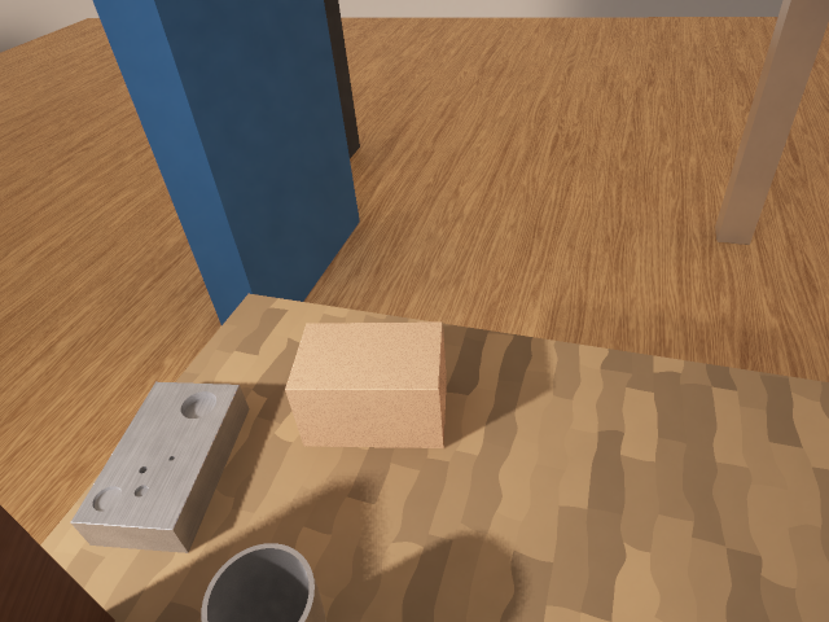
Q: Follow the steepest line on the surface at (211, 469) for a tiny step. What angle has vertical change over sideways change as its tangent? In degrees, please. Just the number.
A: 90
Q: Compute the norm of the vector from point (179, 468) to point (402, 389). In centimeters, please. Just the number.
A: 19.1
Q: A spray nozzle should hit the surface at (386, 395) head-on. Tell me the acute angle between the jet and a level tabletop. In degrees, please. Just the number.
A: 2
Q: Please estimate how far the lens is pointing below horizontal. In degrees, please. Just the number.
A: 40
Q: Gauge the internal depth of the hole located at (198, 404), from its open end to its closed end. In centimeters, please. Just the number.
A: 0.9
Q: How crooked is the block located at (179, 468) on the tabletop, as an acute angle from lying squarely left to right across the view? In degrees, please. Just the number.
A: 83
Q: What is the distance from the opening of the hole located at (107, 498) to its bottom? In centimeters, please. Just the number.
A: 0.4
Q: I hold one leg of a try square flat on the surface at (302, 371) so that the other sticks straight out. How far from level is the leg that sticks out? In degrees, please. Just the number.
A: 90
